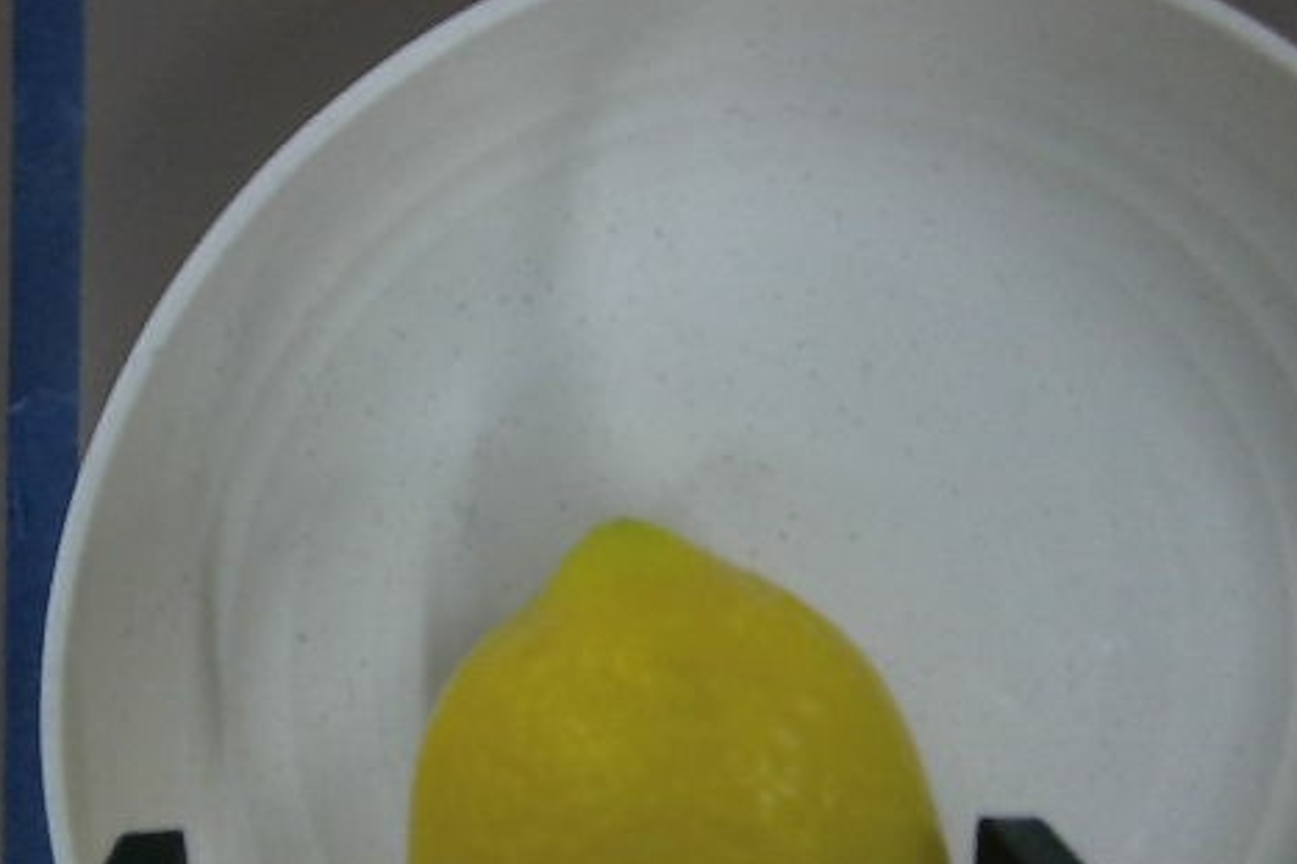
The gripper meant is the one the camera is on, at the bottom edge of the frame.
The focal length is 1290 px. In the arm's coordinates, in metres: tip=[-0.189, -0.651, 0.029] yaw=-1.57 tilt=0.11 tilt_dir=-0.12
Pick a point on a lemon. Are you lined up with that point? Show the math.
Lemon: pixel (679, 854)
Where the gripper would land: (572, 854)
Offset right in the image ~ 0.008 m
Offset up in the image ~ 0.011 m
Image right, in the arm's axes = (cos(yaw), sin(yaw)) = (cos(-1.57), sin(-1.57)) = (0.001, -1.000)
Image up, in the arm's axes = (-sin(yaw), cos(yaw)) = (1.000, 0.001)
Move = offset right * image right + offset up * image up = 0.008 * (0.001, -1.000) + 0.011 * (1.000, 0.001) = (0.011, -0.008) m
Target = tip + move = (-0.189, -0.651) + (0.011, -0.008) = (-0.178, -0.659) m
Length of the move = sqrt(0.011**2 + (-0.008)**2) = 0.014 m
Lined up (within 0.02 m)? 0.014 < 0.02, so yes
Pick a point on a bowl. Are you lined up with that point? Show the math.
Bowl: pixel (901, 256)
Where the gripper would land: (572, 854)
Offset right in the image ~ 0.049 m
Offset up in the image ~ 0.075 m
Image right, in the arm's axes = (cos(yaw), sin(yaw)) = (cos(-1.57), sin(-1.57)) = (0.001, -1.000)
Image up, in the arm's axes = (-sin(yaw), cos(yaw)) = (1.000, 0.001)
Move = offset right * image right + offset up * image up = 0.049 * (0.001, -1.000) + 0.075 * (1.000, 0.001) = (0.075, -0.049) m
Target = tip + move = (-0.189, -0.651) + (0.075, -0.049) = (-0.114, -0.700) m
Length of the move = sqrt(0.075**2 + (-0.049)**2) = 0.090 m
Lined up (within 0.02 m)? 0.090 >= 0.02, so no
